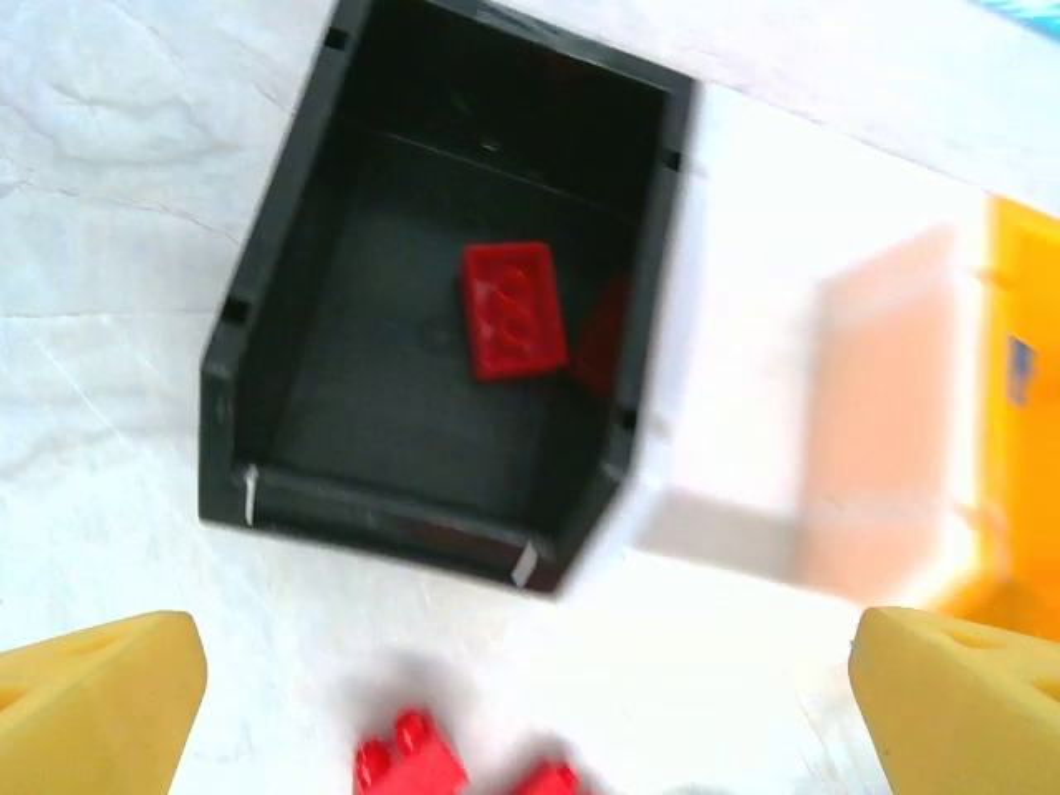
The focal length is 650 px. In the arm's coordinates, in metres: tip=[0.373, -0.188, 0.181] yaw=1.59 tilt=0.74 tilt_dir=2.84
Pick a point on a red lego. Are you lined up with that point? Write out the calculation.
Red lego: at (509, 280)
Spot straight below the gripper: (405, 594)
Gap right in the picture ≈ 0.033 m
Gap up in the picture ≈ 0.117 m
Picture right, in the arm's axes = (cos(yaw), sin(yaw)) = (cos(1.59), sin(1.59)) = (-0.019, 1.000)
Picture up, in the arm's axes = (-sin(yaw), cos(yaw)) = (-1.000, -0.019)
Move = gap right * picture right + gap up * picture up = 0.033 * (-0.019, 1.000) + 0.117 * (-1.000, -0.019) = (-0.118, 0.031) m
Goal = tip + move = (0.373, -0.188) + (-0.118, 0.031) = (0.255, -0.157) m
Length of the move = sqrt((-0.118)^2 + 0.031^2) = 0.122 m
Lined up (within 0.02 m)? 0.122 >= 0.02, so no
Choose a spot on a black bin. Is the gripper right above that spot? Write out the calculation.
Black bin: at (457, 123)
Spot straight below the gripper: (405, 594)
Gap right in the picture ≈ 0.009 m
Gap up in the picture ≈ 0.172 m
Picture right, in the arm's axes = (cos(yaw), sin(yaw)) = (cos(1.59), sin(1.59)) = (-0.019, 1.000)
Picture up, in the arm's axes = (-sin(yaw), cos(yaw)) = (-1.000, -0.019)
Move = gap right * picture right + gap up * picture up = 0.009 * (-0.019, 1.000) + 0.172 * (-1.000, -0.019) = (-0.172, 0.006) m
Goal = tip + move = (0.373, -0.188) + (-0.172, 0.006) = (0.201, -0.182) m
Length of the move = sqrt((-0.172)^2 + 0.006^2) = 0.172 m
Lined up (within 0.02 m)? 0.172 >= 0.02, so no
